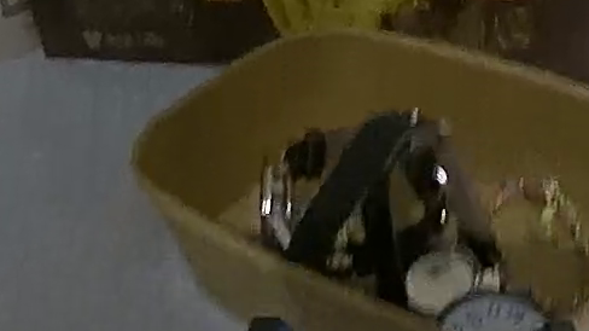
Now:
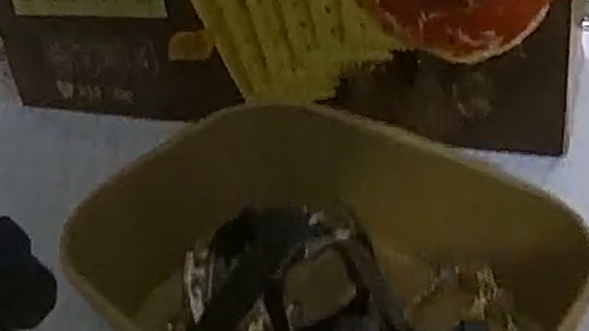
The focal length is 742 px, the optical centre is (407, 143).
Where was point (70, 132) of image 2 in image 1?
[99, 80]
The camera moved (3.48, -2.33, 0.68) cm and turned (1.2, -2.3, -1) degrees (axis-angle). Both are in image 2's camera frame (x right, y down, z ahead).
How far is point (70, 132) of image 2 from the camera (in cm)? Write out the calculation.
In image 1: (99, 80)
Lens distortion: too large to triangulate
Estimated depth ≈ 38.8 cm
